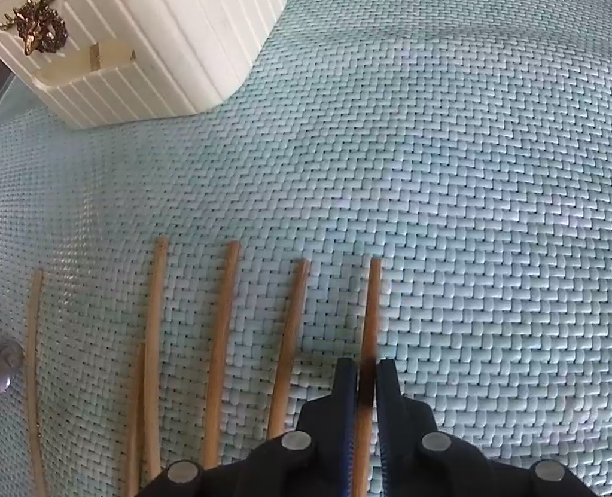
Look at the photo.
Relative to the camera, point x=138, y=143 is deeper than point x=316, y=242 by 2.0 inches.
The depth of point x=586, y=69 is 5.7 inches.
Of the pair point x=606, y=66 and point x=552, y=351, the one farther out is point x=606, y=66.
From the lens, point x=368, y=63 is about 6.9 inches away.
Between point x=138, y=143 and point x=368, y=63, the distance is 5.5 inches.
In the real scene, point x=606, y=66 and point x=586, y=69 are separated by 0.7 inches, point to point.
